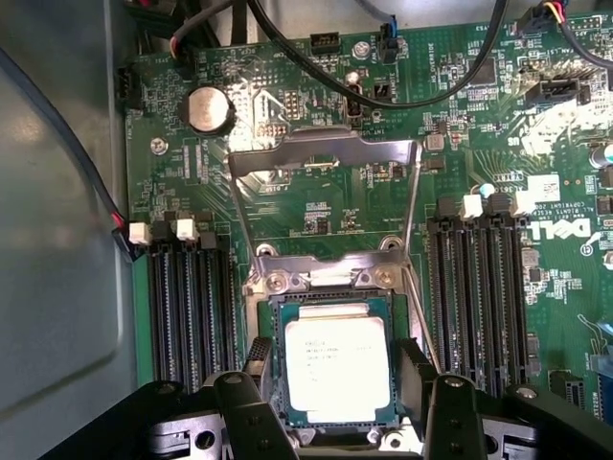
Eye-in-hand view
Now find how far the cpu at x=337, y=368 is from pixel x=229, y=293. [centimetres] Digits only. 5.7
distance from pixel x=108, y=17 to pixel x=527, y=416, in centimetres? Digits only. 21.6
For this photo, is pixel x=527, y=416 or pixel x=108, y=17 closer to the camera? pixel x=527, y=416
Please identify which of the cpu at x=337, y=368 and pixel x=34, y=439 is nearest the camera. pixel x=34, y=439
Guess how far pixel x=266, y=251 is from the lens. [centimetres] Digits only. 16.9
please estimate depth for pixel x=513, y=56
[centimetres] Digits only. 16.4
